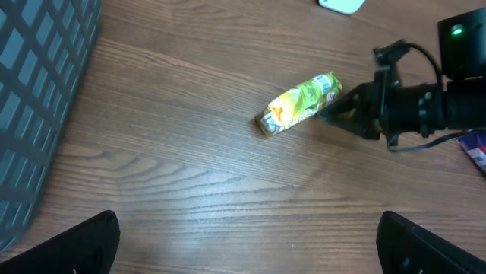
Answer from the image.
Prompt: Suppose the barcode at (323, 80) gets nudged to the left in the picture; would it end up more centred?
Response: yes

Prompt: With pixel x increasing to the right, is the image centre's x minus the barcode's x-coordinate positive or negative?
Response: negative

